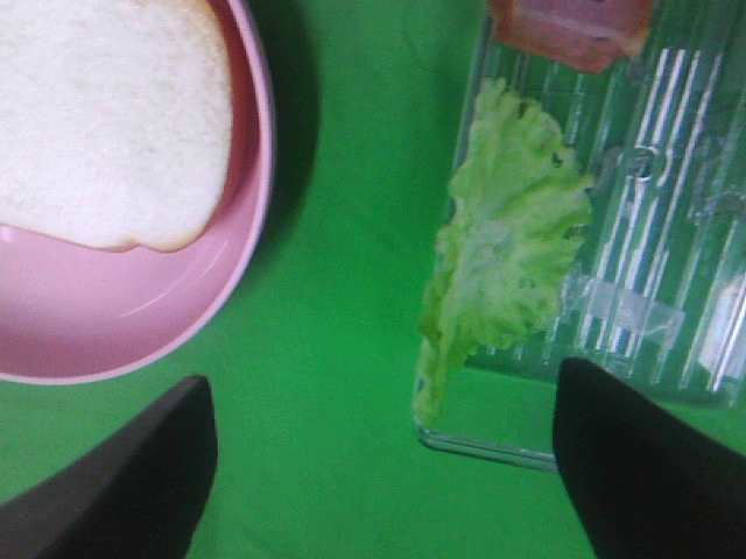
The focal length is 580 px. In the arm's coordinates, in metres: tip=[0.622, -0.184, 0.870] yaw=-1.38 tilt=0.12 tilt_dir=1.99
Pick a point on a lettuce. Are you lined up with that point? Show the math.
Lettuce: pixel (501, 255)
Where the gripper would land: (402, 216)
Error right in the image: about 0.039 m
Error up in the image: about -0.009 m
Image right, in the arm's axes = (cos(yaw), sin(yaw)) = (cos(-1.38), sin(-1.38)) = (0.190, -0.982)
Image up, in the arm's axes = (-sin(yaw), cos(yaw)) = (0.982, 0.190)
Move = error right * image right + error up * image up = 0.039 * (0.190, -0.982) + (-0.009) * (0.982, 0.190) = (-0.001, -0.040) m
New position = tip + move = (0.622, -0.184) + (-0.001, -0.040) = (0.621, -0.224) m
Distance to move = sqrt((-0.001)^2 + (-0.040)^2) = 0.040 m
Lined up (within 0.02 m)? 0.040 >= 0.02, so no
